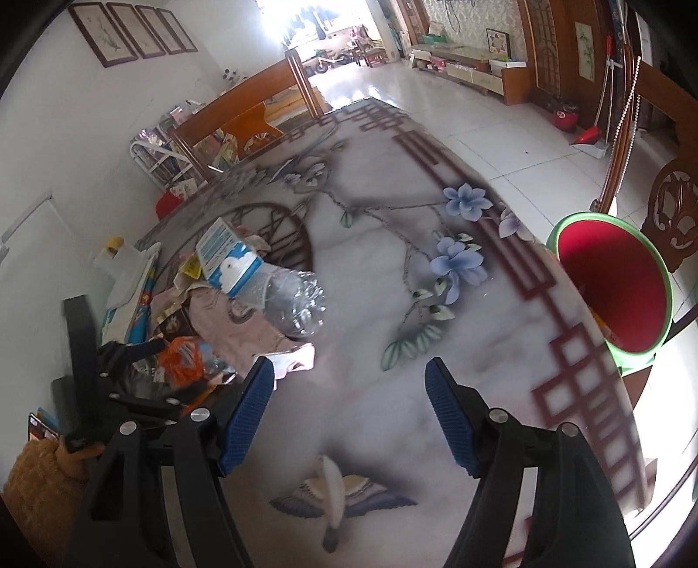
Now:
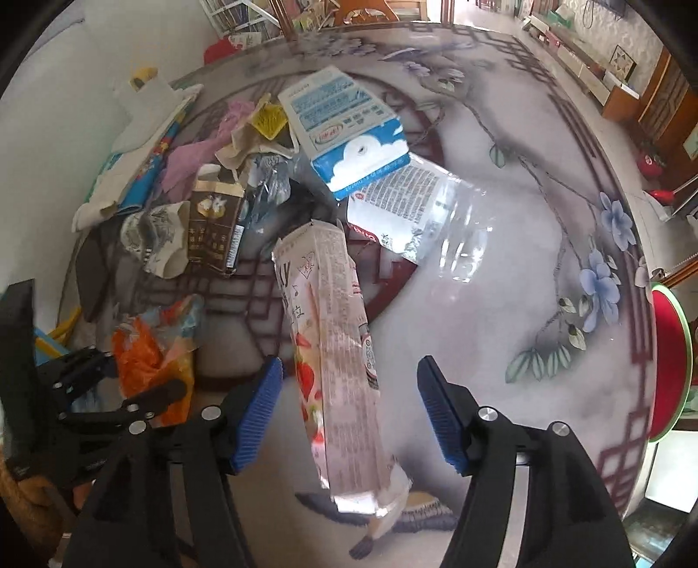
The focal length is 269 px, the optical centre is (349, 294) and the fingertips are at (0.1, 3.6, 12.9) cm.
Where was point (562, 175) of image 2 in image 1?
[404, 200]
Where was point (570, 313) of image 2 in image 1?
[427, 298]
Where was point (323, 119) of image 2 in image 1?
[211, 256]
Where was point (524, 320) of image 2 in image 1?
[385, 322]
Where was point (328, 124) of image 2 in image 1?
[213, 258]
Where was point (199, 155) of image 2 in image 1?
[167, 300]
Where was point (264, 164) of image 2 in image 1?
[198, 295]
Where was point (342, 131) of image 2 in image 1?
[218, 259]
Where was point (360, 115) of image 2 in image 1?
[225, 247]
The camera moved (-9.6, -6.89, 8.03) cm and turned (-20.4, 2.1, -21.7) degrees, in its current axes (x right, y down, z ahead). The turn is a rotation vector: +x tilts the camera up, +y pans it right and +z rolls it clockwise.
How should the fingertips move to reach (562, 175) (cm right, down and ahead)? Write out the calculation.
Match in image 1: (404, 200)
Lens distortion: too large to triangulate
Depth ≈ 18.2 cm
Right of the camera ≈ 20.9 cm
Down from the camera ≈ -11.7 cm
Offset = (right, down, depth) - fingertips = (20.9, -11.7, 18.2) - (0.1, 3.6, 12.9) = (20.8, -15.3, 5.3) cm
Would closing now pinch that exact spot? no
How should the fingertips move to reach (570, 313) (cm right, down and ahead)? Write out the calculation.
Match in image 1: (427, 298)
Lens distortion: too large to triangulate
Depth ≈ 15.3 cm
Right of the camera ≈ 16.8 cm
Down from the camera ≈ 1.4 cm
Offset = (right, down, depth) - fingertips = (16.8, 1.4, 15.3) - (0.1, 3.6, 12.9) = (16.7, -2.2, 2.4) cm
Would closing now pinch that exact spot? no
